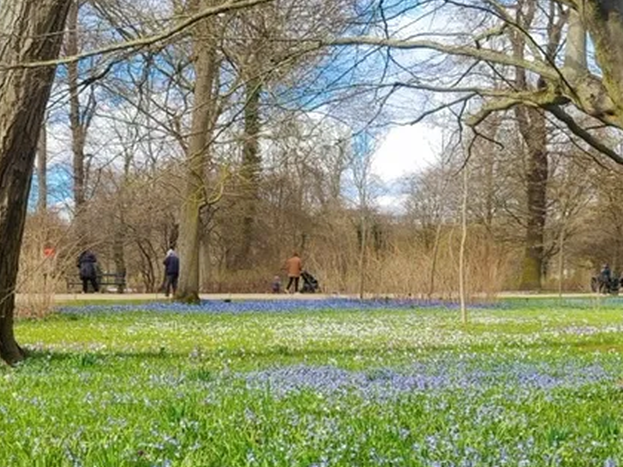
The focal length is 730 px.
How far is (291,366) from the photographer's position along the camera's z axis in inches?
342

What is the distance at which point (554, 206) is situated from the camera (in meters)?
43.6

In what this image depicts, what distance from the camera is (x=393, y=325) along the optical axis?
16.2 metres

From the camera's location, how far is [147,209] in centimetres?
3807

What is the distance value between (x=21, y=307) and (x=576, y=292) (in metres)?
35.4

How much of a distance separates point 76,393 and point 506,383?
4099 mm

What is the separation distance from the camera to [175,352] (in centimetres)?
1069

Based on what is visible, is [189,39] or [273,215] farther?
[273,215]

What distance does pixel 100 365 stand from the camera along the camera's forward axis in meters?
8.69

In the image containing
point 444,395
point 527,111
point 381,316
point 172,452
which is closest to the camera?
point 172,452

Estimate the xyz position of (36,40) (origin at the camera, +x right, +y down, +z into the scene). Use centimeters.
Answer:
(-315, -221, 859)

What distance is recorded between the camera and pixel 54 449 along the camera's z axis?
13.0ft

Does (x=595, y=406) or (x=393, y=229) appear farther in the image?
(x=393, y=229)

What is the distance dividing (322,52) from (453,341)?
245 inches

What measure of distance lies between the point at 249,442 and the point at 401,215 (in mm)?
47445

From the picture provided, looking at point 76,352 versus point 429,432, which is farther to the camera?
point 76,352

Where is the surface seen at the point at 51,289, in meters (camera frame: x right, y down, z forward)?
(-6.50, 1.42, 18.49)

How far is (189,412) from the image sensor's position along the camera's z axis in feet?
17.1

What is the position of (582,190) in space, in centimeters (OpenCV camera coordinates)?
(1559, -247, 4160)

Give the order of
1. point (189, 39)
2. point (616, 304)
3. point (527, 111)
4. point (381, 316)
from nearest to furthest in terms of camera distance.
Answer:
point (189, 39) → point (381, 316) → point (616, 304) → point (527, 111)

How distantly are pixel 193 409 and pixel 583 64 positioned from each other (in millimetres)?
5466

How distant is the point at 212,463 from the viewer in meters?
3.70

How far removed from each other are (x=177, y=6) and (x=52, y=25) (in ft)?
4.86
